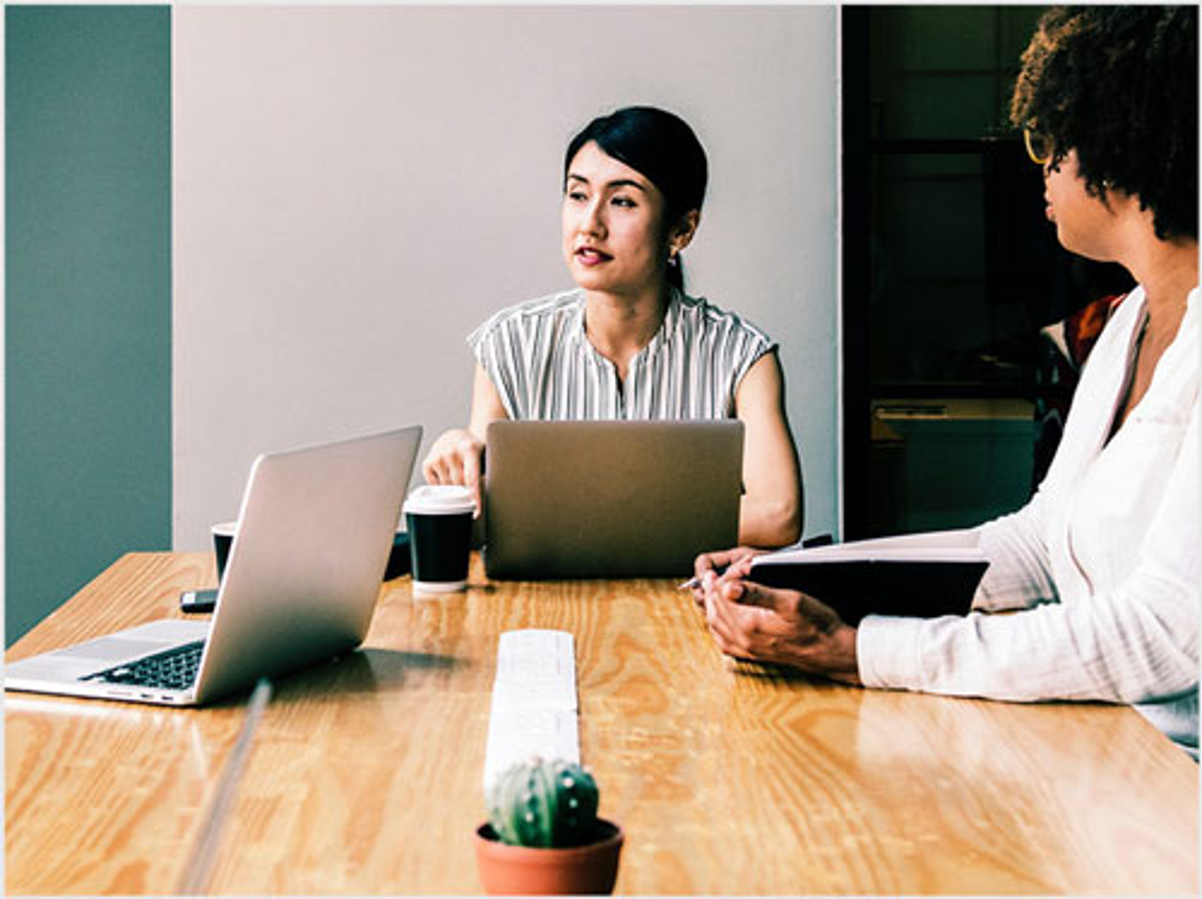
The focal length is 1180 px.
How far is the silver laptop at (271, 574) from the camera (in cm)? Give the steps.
Edge pixels: (88, 697), (420, 428)
True span: about 41.0 cm
Span in the image = sqrt((420 - 88)^2 + (697 - 428)^2) = 427 px
Distance = focal length * true span / span in the image = 1180 * 41.0 / 427 = 113.3 cm
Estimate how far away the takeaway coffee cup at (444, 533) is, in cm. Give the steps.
Edge pixels: (439, 485), (439, 593)
True span: about 14.5 cm
Span in the image = 593 - 485 = 108 px
Distance = focal length * true span / span in the image = 1180 * 14.5 / 108 = 158.4 cm
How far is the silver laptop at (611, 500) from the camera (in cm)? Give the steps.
Edge pixels: (481, 502), (740, 500)
True span: about 36.7 cm
Span in the image = sqrt((740 - 481)^2 + (502 - 500)^2) = 259 px
Distance = focal length * true span / span in the image = 1180 * 36.7 / 259 = 167.2 cm
